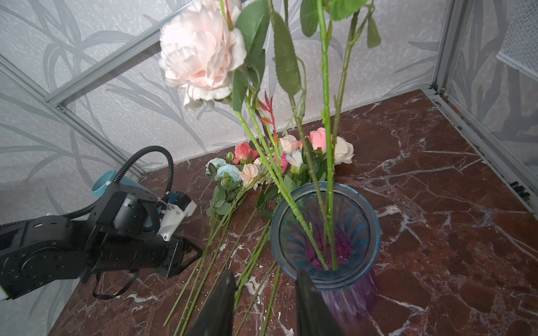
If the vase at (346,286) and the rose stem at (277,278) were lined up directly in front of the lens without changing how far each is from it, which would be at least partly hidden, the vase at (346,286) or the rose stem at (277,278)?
the rose stem

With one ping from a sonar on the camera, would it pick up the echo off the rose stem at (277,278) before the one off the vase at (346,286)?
no

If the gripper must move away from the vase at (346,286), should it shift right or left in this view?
left

